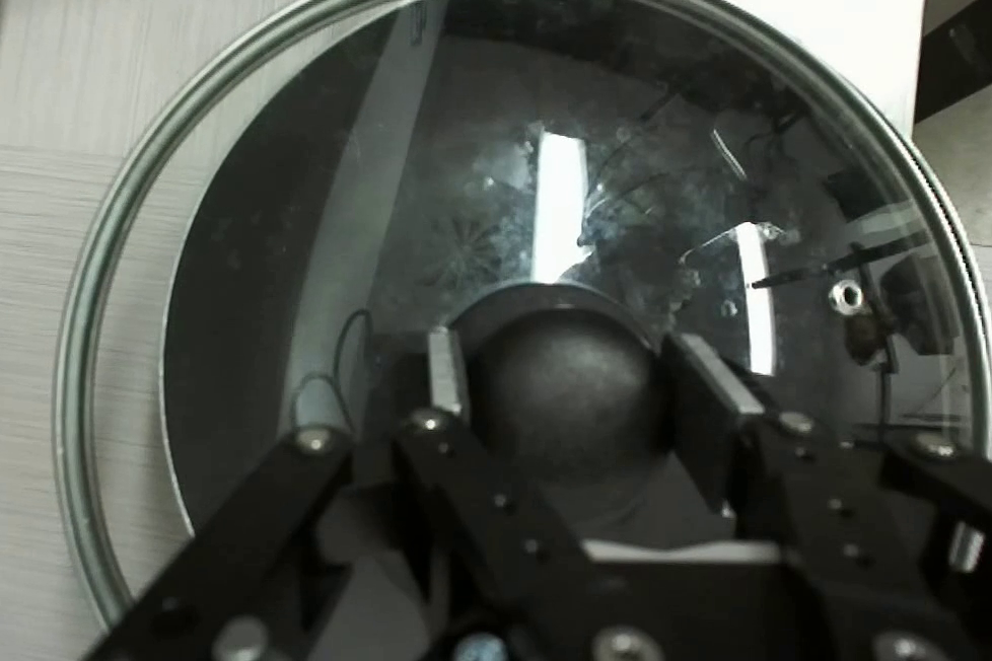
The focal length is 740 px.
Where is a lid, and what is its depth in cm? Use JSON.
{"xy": [505, 120], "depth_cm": 21.6}
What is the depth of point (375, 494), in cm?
11.5
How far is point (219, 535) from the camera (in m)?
0.097
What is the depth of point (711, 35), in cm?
22.0
